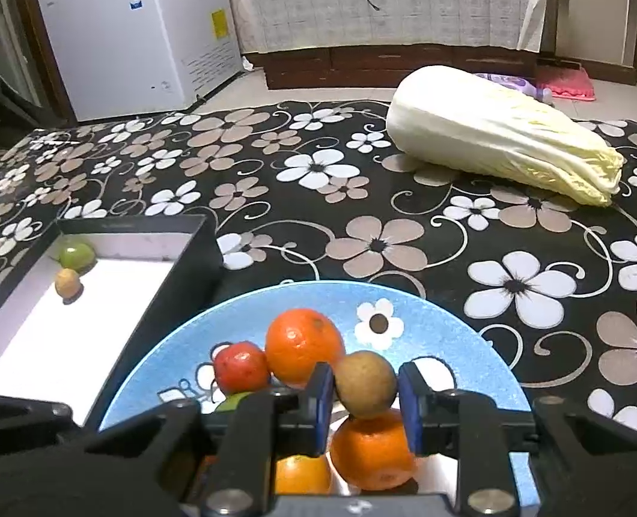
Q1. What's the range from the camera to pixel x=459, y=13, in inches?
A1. 54.7 in from the camera.

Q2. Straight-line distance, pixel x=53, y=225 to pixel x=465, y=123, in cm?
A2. Best guess: 35.8 cm.

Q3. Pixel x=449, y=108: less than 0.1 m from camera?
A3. No.

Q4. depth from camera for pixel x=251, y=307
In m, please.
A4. 0.246 m.

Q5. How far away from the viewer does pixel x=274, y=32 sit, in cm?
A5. That's 169.8 cm.

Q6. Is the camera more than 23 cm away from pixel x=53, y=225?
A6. Yes.

